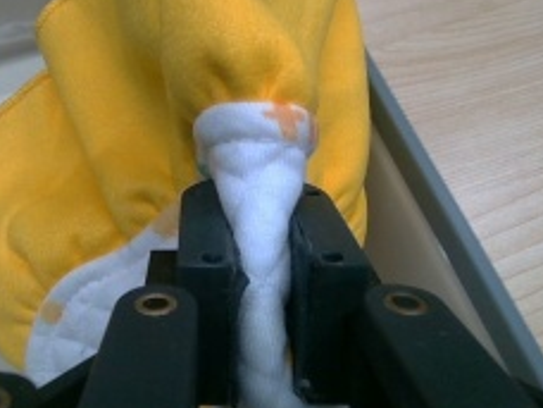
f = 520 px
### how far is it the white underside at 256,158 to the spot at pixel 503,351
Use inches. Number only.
3.8

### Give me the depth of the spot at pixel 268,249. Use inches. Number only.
3.6

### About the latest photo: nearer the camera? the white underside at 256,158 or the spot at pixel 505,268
white underside at 256,158

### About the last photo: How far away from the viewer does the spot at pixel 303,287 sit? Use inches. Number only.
3.3

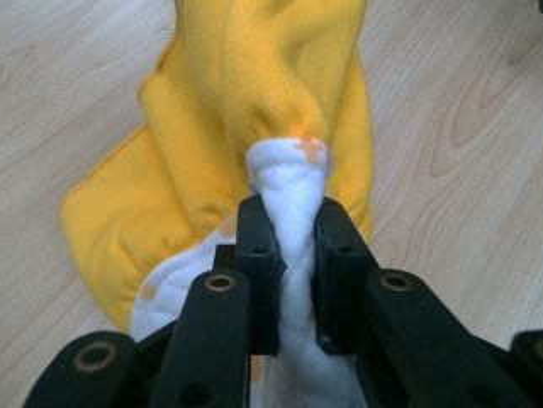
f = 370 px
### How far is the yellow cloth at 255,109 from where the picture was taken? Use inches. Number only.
3.8

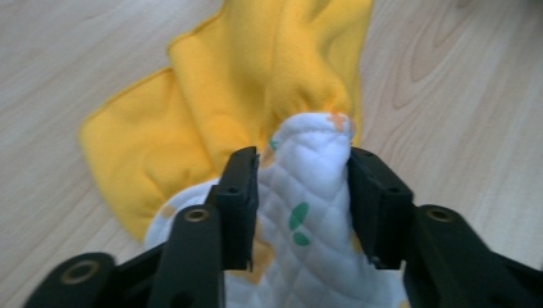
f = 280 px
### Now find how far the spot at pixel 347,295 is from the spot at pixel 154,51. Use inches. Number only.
7.7

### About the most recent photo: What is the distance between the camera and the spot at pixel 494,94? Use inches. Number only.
7.9

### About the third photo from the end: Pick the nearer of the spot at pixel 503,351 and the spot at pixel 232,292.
spot at pixel 232,292

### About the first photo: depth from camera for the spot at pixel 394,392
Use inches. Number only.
2.6

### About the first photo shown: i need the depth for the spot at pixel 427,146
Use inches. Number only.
10.5

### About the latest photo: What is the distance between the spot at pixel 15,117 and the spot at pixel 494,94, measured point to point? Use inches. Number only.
13.0

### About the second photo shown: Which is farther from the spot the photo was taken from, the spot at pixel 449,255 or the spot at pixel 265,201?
spot at pixel 449,255

